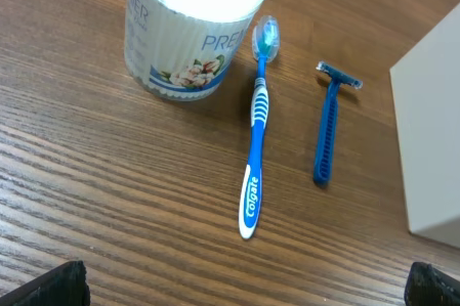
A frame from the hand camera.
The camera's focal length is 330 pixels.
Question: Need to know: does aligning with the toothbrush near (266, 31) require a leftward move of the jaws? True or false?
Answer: False.

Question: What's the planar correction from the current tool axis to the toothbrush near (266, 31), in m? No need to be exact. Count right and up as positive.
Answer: (0.02, 0.05)

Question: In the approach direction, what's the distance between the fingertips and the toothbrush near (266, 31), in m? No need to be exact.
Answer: 0.22

